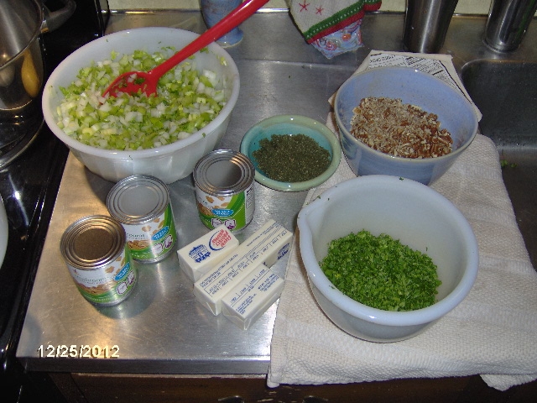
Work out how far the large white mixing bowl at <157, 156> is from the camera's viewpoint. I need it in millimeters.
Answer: 868mm
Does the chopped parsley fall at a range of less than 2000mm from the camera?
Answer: yes
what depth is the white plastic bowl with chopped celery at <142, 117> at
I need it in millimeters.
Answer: 946mm
